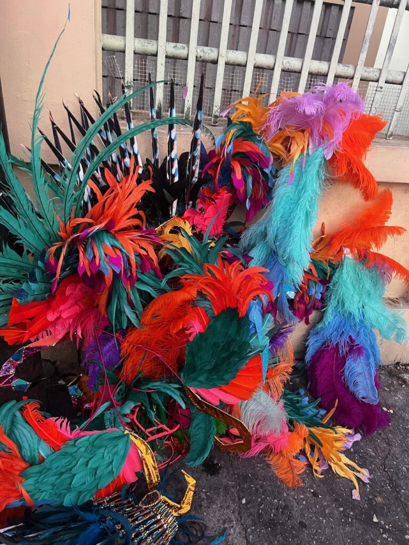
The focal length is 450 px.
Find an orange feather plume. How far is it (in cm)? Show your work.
Location: (114, 225)
Edge pixels: (58, 278), (150, 180)
Apparent span = √((150 - 58)² + (278 - 180)²) = 134 px
True span ≈ 37.2 cm
Distance from the camera = focal length · true span / apparent span = 450 · 37.2 / 134 = 124.9 cm
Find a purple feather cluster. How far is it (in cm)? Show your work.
Location: (316, 115)
Edge pixels: (265, 124), (363, 107)
Apparent span = √((363 - 265)² + (124 - 107)²) = 99 px
True span ≈ 34.2 cm
Distance from the camera = focal length · true span / apparent span = 450 · 34.2 / 99 = 155.5 cm
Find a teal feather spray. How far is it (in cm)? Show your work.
Location: (289, 219)
Edge pixels: (263, 265), (319, 148)
Apparent span = √((319 - 263)² + (265 - 148)²) = 130 px
True span ≈ 46.8 cm
Distance from the camera = focal length · true span / apparent span = 450 · 46.8 / 130 = 162.0 cm
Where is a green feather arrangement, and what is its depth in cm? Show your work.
Location: (218, 351)
Edge pixels: (191, 386), (244, 316)
Apparent span = √((244 - 191)² + (386 - 316)²) = 88 px
True span ≈ 24.5 cm
Distance from the camera = focal length · true span / apparent span = 450 · 24.5 / 88 = 125.3 cm
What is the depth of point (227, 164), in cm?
157.8
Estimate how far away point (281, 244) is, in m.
1.621
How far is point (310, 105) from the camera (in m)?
1.505
